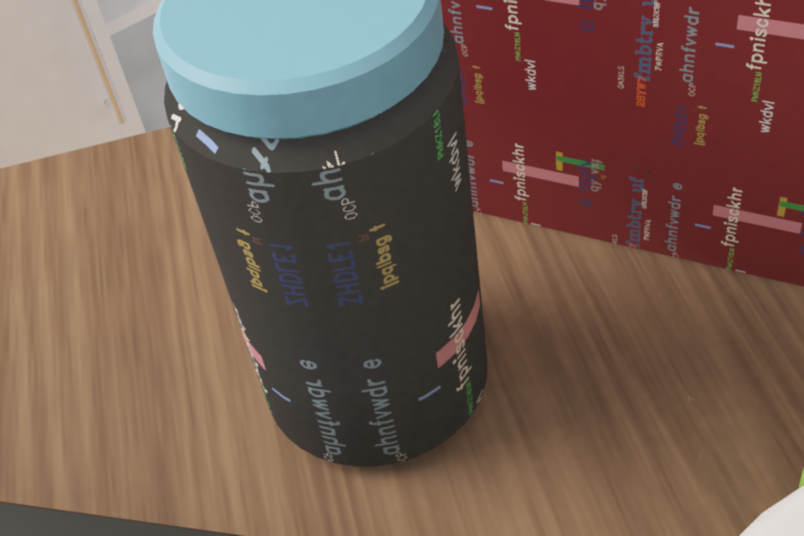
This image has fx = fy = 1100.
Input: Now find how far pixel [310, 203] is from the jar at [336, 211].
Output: 6 mm
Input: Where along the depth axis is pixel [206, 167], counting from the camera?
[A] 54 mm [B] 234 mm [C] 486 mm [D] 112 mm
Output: B
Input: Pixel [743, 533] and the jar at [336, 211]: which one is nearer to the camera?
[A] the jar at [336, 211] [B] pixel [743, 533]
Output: B
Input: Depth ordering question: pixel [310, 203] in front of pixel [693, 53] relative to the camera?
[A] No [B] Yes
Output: B
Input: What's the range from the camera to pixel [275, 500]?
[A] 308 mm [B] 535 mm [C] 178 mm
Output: A
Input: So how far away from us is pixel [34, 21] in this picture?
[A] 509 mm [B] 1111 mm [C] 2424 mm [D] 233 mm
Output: B
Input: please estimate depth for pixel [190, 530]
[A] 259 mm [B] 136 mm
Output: A
